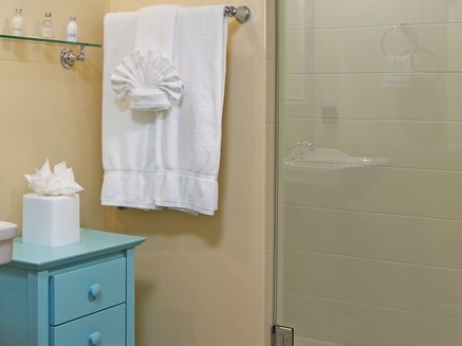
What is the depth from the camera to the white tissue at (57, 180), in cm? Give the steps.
Edge pixels: (27, 186), (82, 187)
True size parallel to the image plane ≈ 15.8 cm
Apparent size = √((82 - 27)² + (187 - 186)²) = 55 px
Focal length ≈ 750 px
Depth = focal length · true size / apparent size = 750 · 15.8 / 55 = 215.5 cm
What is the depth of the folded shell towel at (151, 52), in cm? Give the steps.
Edge pixels: (147, 7), (147, 112)
True size parallel to the image plane ≈ 32.9 cm
Apparent size = 112 - 7 = 105 px
Depth = focal length · true size / apparent size = 750 · 32.9 / 105 = 235.0 cm
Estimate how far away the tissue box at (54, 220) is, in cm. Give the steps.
Edge pixels: (21, 221), (80, 221)
True size parallel to the image plane ≈ 16.4 cm
Apparent size = 80 - 21 = 59 px
Depth = focal length · true size / apparent size = 750 · 16.4 / 59 = 208.5 cm
